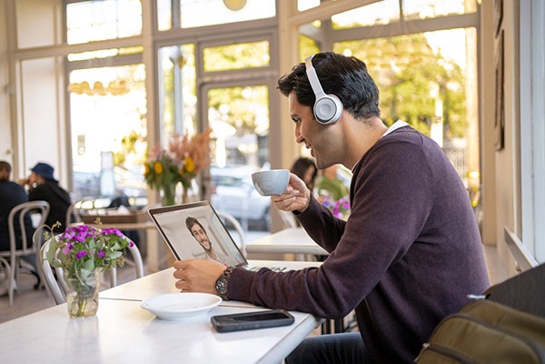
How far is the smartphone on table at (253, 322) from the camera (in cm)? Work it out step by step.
Opposite edges: (211, 325), (294, 317)
Physical size ≈ 17.6 cm
Size in the image = √((294 - 211)² + (325 - 317)²) = 83 px
Focal length ≈ 610 px
Depth = focal length · physical size / size in the image = 610 · 17.6 / 83 = 129.3 cm
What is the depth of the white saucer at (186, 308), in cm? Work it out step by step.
Opposite edges: (142, 308), (222, 300)
Physical size ≈ 18.8 cm
Size in the image = √((222 - 142)² + (308 - 300)²) = 80 px
Depth = focal length · physical size / size in the image = 610 · 18.8 / 80 = 143.3 cm
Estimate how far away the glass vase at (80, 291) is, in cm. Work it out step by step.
Opposite edges: (82, 269), (82, 317)
Physical size ≈ 11.1 cm
Size in the image = 317 - 269 = 48 px
Depth = focal length · physical size / size in the image = 610 · 11.1 / 48 = 141.1 cm
